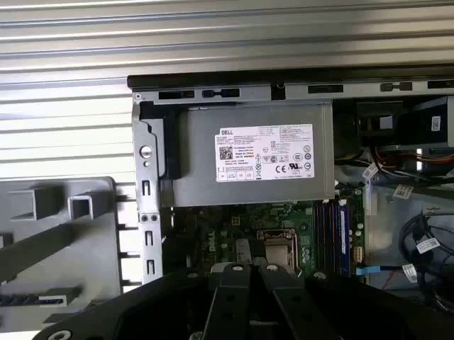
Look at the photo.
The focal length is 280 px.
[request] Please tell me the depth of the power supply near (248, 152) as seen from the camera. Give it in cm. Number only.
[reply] 22.2
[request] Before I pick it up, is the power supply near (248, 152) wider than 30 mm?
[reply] Yes
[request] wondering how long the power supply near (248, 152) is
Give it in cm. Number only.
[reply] 12.0
